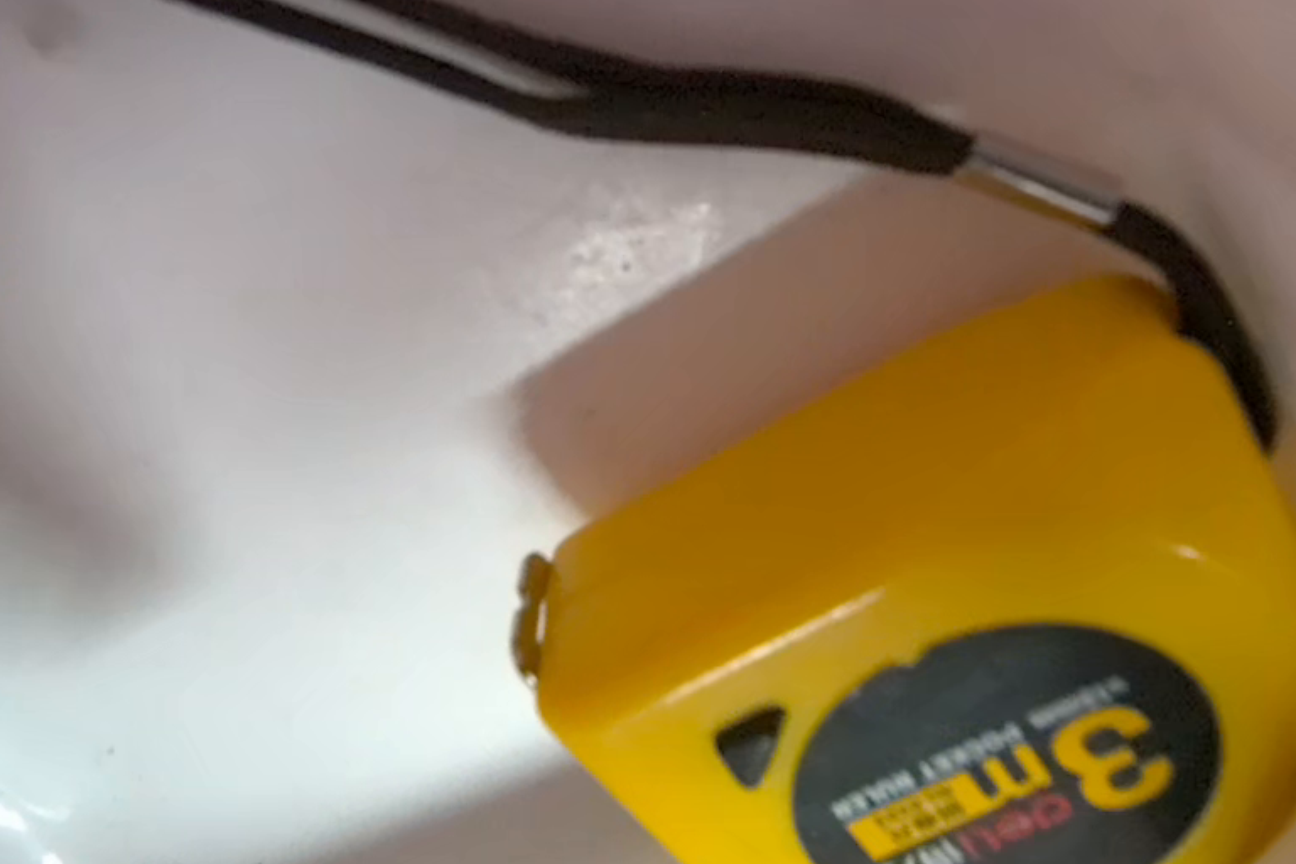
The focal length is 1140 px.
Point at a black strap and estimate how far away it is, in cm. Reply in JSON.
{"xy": [593, 93], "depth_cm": 8.4}
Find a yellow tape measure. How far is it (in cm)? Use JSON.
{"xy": [940, 662], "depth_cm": 9.3}
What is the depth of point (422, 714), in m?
0.122
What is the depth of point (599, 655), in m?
0.096
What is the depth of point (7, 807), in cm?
12.5
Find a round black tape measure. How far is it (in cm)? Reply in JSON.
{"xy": [1008, 768], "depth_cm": 9.9}
